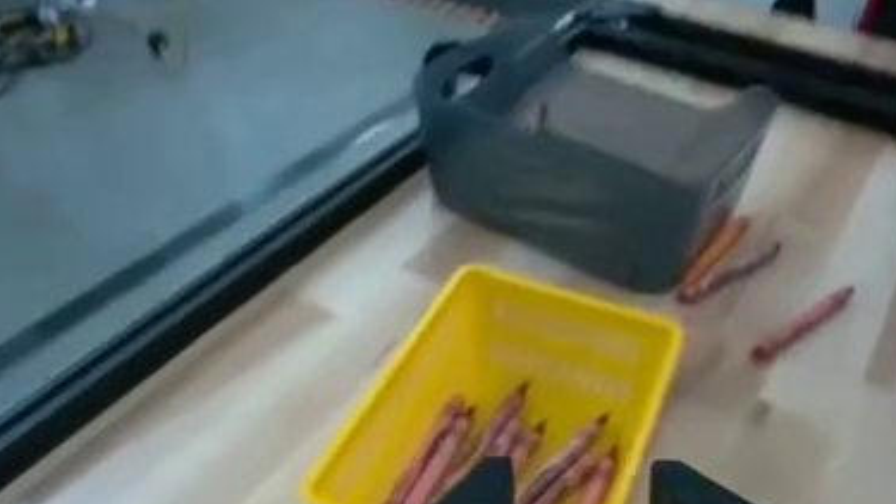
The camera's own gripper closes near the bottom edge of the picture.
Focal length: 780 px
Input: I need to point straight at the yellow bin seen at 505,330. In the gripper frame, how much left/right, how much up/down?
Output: Left by 0.016 metres, down by 0.064 metres
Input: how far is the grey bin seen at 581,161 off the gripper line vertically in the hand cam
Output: Up by 0.013 metres
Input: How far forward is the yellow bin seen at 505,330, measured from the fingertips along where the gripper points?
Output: 0.274 metres
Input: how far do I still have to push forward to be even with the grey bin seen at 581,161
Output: 0.332 metres
